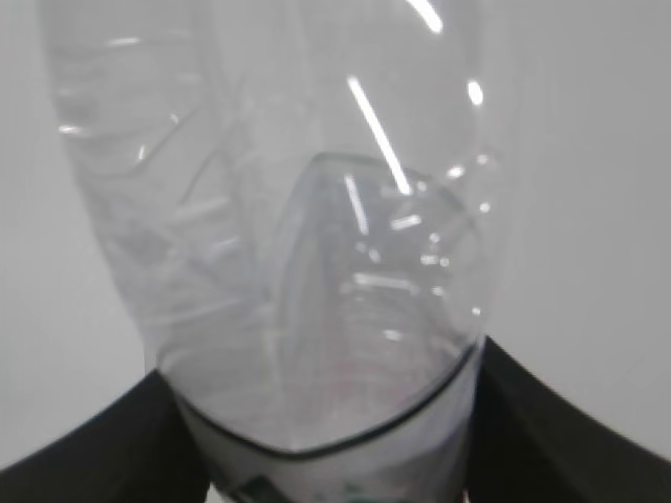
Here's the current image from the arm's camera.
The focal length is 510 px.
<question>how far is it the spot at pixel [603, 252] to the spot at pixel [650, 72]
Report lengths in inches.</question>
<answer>approx 4.0 inches</answer>
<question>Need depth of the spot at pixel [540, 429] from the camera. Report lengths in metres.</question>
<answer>I'd say 0.075 metres.</answer>
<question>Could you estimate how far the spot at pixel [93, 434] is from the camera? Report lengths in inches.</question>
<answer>I'd say 2.9 inches.</answer>
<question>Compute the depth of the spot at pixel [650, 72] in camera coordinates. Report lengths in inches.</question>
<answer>About 11.3 inches from the camera.</answer>
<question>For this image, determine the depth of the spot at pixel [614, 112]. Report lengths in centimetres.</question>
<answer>It's roughly 29.1 centimetres from the lens.</answer>
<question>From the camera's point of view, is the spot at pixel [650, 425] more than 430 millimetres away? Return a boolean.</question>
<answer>False</answer>
